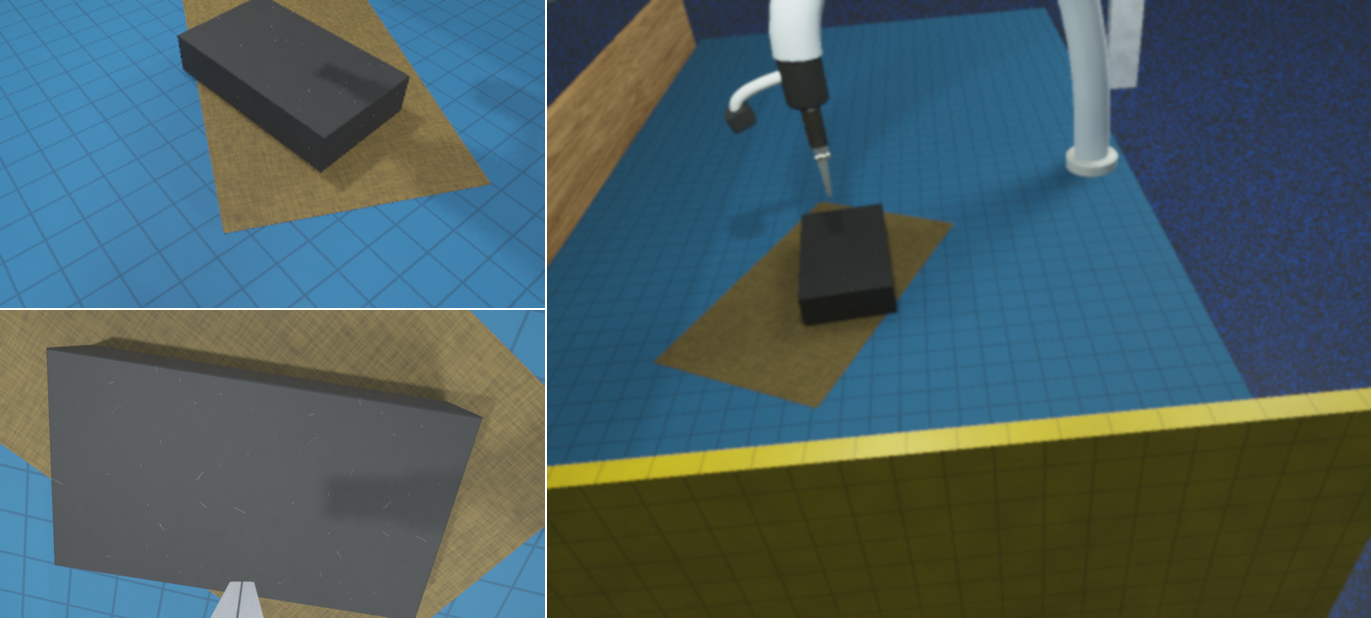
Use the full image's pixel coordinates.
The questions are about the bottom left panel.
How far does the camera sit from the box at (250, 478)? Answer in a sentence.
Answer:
That's 210 millimeters.
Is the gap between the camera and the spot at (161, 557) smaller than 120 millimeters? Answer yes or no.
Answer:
no
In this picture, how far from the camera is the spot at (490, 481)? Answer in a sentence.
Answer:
It's about 254 millimeters away.
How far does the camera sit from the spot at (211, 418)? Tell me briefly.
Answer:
200 millimeters or so.
